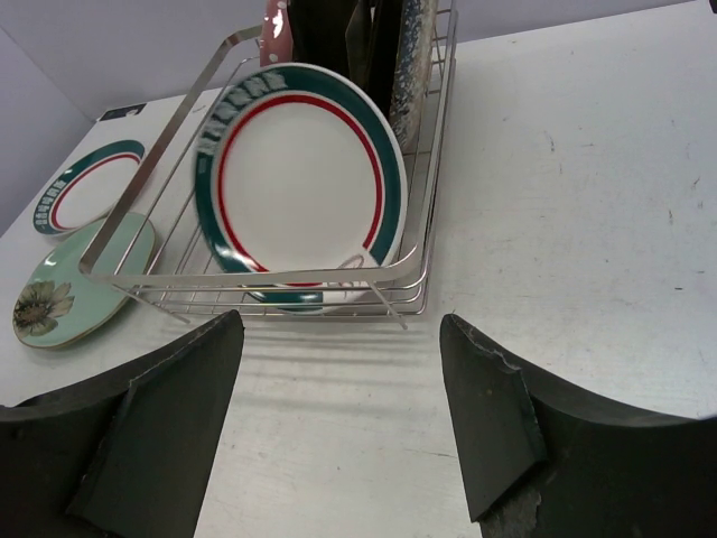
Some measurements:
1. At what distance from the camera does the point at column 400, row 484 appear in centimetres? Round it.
30 cm
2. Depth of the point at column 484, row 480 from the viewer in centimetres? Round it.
10 cm
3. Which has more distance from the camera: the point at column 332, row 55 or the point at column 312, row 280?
the point at column 332, row 55
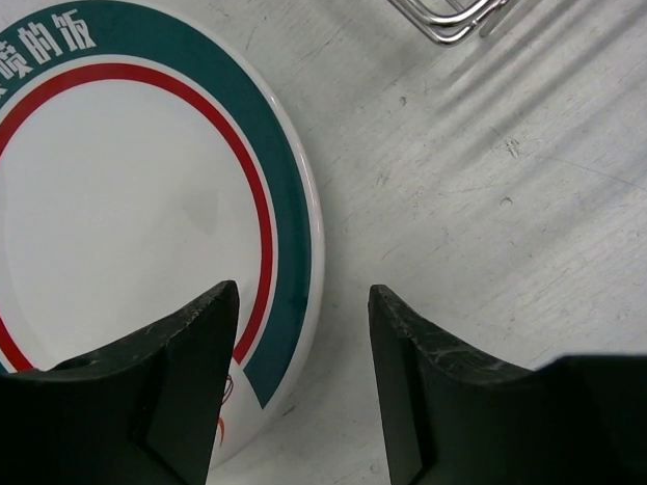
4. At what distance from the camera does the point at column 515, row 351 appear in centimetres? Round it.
16 cm
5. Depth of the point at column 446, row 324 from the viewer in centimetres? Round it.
16 cm
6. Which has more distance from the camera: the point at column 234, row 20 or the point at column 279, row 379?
the point at column 234, row 20
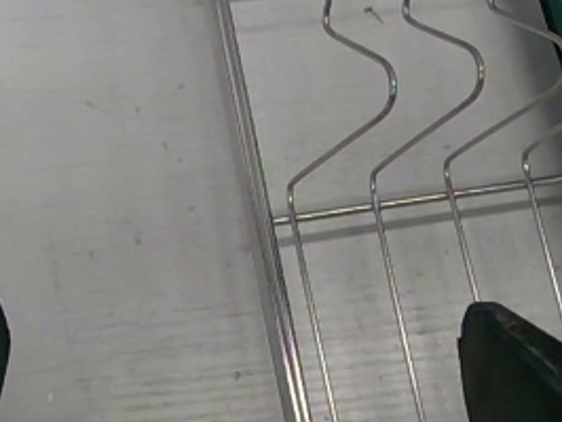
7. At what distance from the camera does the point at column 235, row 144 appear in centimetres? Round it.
33 cm
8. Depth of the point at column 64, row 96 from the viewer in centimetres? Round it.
33 cm
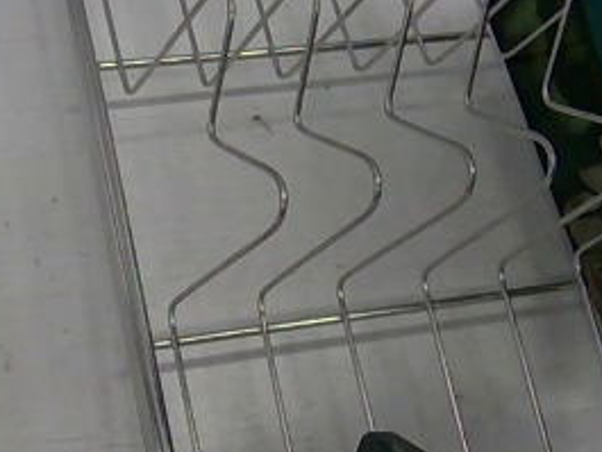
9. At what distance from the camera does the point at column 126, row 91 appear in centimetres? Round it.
36 cm
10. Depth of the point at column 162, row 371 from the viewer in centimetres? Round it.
31 cm
